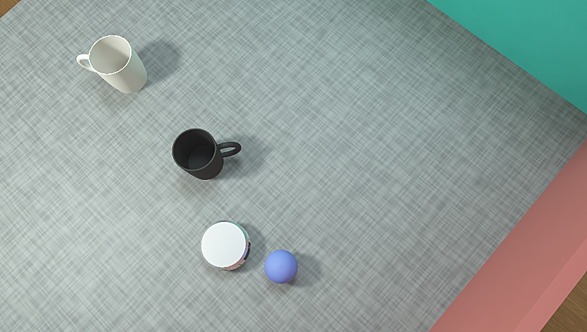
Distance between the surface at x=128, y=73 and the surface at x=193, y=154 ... 18.9 cm
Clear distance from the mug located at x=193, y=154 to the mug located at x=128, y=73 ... 16.4 cm
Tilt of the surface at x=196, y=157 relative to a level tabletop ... 0°
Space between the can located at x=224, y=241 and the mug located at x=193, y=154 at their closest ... 8.4 cm
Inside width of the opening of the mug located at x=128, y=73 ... 7.6 cm
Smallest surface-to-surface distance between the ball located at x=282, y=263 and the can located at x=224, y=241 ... 3.5 cm
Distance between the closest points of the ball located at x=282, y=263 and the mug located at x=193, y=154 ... 17.8 cm
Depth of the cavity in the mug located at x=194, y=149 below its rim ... 7.7 cm
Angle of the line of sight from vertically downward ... 16°
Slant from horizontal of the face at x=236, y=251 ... 0°
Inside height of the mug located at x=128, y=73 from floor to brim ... 9.1 cm
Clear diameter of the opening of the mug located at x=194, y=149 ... 7.2 cm
